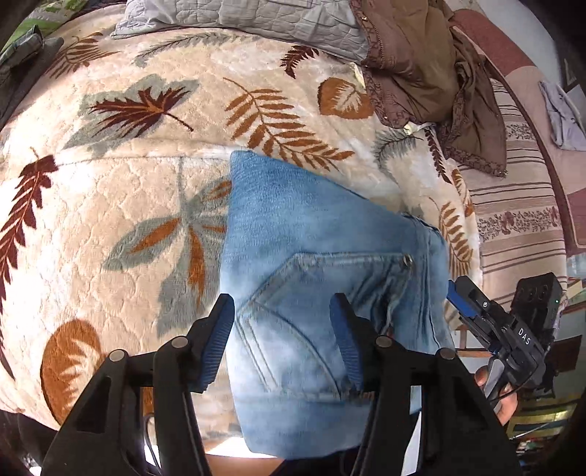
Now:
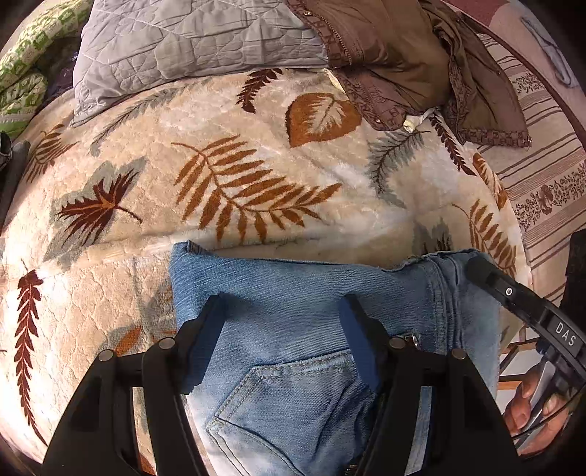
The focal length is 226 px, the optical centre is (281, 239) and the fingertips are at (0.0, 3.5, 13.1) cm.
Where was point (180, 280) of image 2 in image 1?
[249, 173]
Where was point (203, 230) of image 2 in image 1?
[254, 150]
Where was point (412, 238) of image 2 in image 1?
[399, 207]
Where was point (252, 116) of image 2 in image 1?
[292, 80]
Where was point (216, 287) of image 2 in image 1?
[285, 184]
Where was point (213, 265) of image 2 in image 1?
[285, 168]
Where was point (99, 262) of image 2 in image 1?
[143, 154]
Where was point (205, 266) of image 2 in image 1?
[278, 167]
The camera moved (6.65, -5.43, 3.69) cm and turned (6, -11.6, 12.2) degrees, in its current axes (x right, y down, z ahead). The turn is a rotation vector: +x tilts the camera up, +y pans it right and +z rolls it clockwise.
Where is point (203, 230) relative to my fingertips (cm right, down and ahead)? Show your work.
Match in image 1: (254, 150)
Lens distortion: small
With the camera's turn undone = (254, 150) rotated by (-6, 11.6, -12.2) degrees = (285, 180)
Disparity in x = 285 - 203 = 82 px
Pixels from centre = 285 - 281 = 4 px
Depth = (focal length * move right - pixels from centre * move ahead) / disparity = (226 * 6.65 - 4 * 3.69) / 82 = (1502.9 - 14.76) / 82 = 1488.14 / 82 = 18.1 cm
Right of the camera ≈ -6.5 cm
Down from the camera ≈ -0.8 cm
Offset = (right, down, depth) - fingertips = (-6.5, -0.8, 18.1) - (0.0, 3.5, 13.1) = (-6.5, -4.3, 5.0) cm
Would closing now pinch that exact spot? no
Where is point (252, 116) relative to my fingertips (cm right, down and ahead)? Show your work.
Match in image 1: (292, 80)
Lens distortion: large, but it mostly cancels out here
With the camera's turn undone = (292, 80) rotated by (-6, 11.6, -12.2) degrees = (306, 107)
Disparity in x = 306 - 252 = 54 px
Pixels from centre = 306 - 281 = 25 px
Depth = (focal length * move right - pixels from centre * move ahead) / disparity = (226 * 6.65 - 25 * 3.69) / 54 = (1502.9 - 92.25) / 54 = 1410.65 / 54 = 26.1 cm
Right of the camera ≈ -3.7 cm
Down from the camera ≈ -16.0 cm
Offset = (right, down, depth) - fingertips = (-3.7, -16.0, 26.1) - (0.0, 3.5, 13.1) = (-3.7, -19.5, 13.0) cm
Would closing now pinch that exact spot? no
